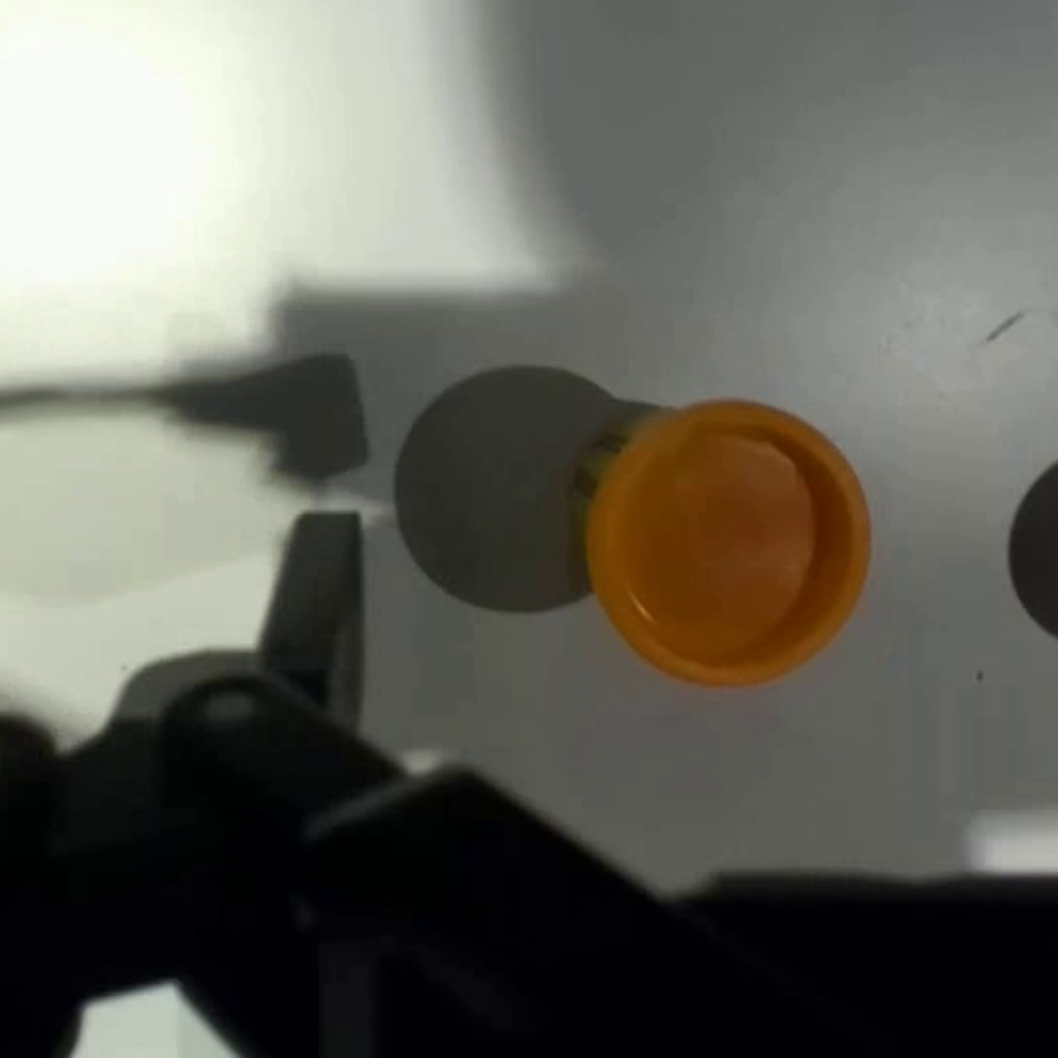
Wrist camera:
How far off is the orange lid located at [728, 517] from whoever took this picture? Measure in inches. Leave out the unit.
9.8

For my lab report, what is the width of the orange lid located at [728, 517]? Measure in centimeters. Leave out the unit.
5.0

